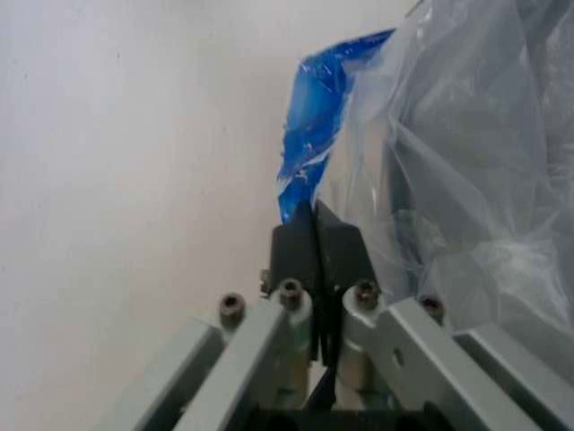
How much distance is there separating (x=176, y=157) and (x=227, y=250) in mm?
123

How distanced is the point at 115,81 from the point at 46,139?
8.8 cm

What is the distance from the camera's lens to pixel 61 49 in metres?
0.316

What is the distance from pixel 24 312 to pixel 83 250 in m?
0.075

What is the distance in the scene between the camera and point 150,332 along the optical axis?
390 millimetres

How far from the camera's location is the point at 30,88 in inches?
12.06

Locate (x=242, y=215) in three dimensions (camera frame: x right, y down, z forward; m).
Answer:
(-0.064, -0.002, 0.443)

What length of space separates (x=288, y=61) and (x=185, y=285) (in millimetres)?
300

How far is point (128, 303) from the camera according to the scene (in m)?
0.374

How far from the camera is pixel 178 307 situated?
15.98 inches

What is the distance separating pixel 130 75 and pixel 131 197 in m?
0.111

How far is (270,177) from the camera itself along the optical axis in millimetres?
458

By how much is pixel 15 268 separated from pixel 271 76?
36.6 cm

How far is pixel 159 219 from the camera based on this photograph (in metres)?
0.383

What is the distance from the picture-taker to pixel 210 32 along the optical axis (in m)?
0.394

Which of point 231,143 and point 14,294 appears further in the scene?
point 231,143

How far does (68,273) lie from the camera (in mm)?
338

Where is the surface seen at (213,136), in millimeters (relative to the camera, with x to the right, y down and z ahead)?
(-100, -85, 410)

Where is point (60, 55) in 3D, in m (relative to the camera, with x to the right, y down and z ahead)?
(-0.247, -0.133, 0.316)

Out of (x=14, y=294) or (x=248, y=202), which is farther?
(x=248, y=202)
